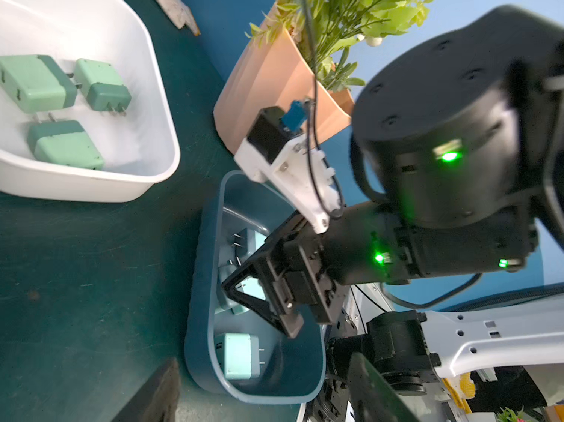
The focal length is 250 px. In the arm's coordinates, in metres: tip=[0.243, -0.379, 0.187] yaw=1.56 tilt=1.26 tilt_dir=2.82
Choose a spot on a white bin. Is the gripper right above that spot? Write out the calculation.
White bin: at (65, 189)
Going straight down, the gripper lands at: (111, 386)
Error right in the image ≈ -0.086 m
Error up in the image ≈ 0.115 m
Image right, in the arm's axes = (cos(yaw), sin(yaw)) = (cos(1.56), sin(1.56)) = (0.011, 1.000)
Image up, in the arm's axes = (-sin(yaw), cos(yaw)) = (-1.000, 0.011)
Move = error right × image right + error up × image up = -0.086 × (0.011, 1.000) + 0.115 × (-1.000, 0.011) = (-0.116, -0.085) m
New position = tip + move = (0.243, -0.379) + (-0.116, -0.085) = (0.127, -0.464) m
Distance to move = √((-0.116)² + (-0.085)²) = 0.144 m
Lined up (within 0.02 m)? 0.144 ≥ 0.02, so no
